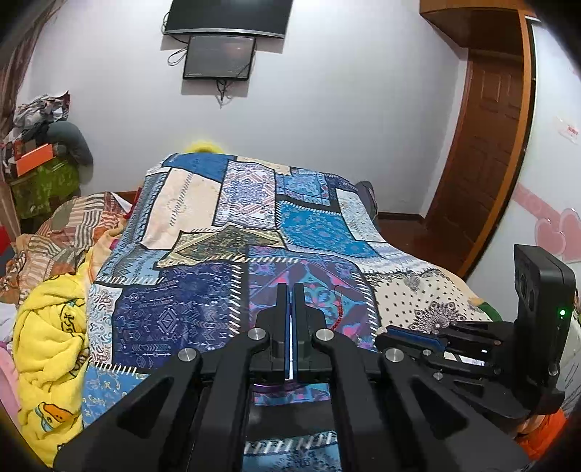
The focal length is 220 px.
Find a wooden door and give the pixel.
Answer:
(487,153)

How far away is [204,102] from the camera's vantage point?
1124 mm

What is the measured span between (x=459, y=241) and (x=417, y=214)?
2.039ft

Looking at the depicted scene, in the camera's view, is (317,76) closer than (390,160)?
Yes

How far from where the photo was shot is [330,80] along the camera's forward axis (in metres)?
1.22

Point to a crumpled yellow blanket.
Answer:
(47, 348)

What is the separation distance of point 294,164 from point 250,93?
0.58m

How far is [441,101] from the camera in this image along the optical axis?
4.735 ft

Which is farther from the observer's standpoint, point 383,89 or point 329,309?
point 383,89

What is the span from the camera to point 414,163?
176.4 centimetres

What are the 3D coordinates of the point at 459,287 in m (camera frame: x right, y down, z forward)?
(0.366, 0.116, 0.374)

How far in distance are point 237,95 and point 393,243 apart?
1.59 metres

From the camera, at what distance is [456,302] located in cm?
31.1

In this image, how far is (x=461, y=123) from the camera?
1.46m

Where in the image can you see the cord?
(340, 313)

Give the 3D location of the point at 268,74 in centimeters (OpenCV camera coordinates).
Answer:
(-14.5, -98.2, 112.2)

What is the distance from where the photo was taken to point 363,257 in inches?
20.12

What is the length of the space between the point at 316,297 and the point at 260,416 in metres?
0.19

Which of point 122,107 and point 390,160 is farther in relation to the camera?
point 390,160

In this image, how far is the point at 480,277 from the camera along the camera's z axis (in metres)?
0.93

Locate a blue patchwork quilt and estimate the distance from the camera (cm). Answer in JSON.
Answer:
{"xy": [203, 297], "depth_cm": 27.4}
